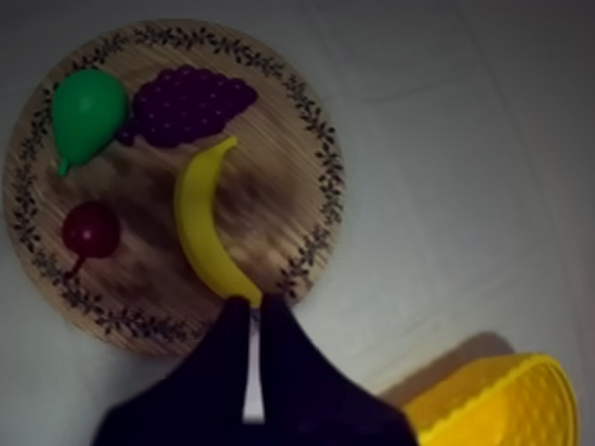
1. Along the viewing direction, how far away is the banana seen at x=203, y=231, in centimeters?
35.7 cm
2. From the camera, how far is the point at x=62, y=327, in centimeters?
34.6 cm
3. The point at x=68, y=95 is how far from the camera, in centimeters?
31.7 cm
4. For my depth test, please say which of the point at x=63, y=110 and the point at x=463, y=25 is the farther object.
the point at x=463, y=25
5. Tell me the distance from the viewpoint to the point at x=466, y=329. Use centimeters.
46.1 cm
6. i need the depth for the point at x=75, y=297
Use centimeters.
34.5 cm
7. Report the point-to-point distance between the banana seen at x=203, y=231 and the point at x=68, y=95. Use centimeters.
15.4 cm
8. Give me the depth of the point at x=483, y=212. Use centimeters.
48.3 cm
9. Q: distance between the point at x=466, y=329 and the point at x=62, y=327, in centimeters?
39.5 cm
